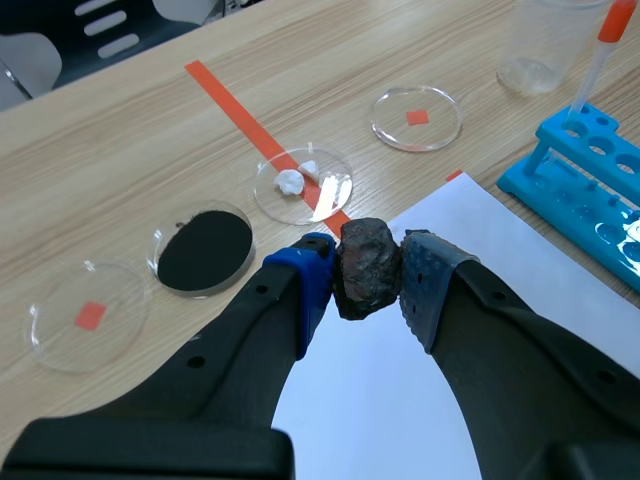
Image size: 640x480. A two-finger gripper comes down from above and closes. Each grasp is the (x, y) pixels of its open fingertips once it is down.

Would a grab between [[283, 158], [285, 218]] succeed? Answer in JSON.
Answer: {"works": true}

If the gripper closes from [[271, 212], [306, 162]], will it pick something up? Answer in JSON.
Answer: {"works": false, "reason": "blocked"}

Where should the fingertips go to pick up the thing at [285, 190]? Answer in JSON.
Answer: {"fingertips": [[261, 177], [319, 197]]}

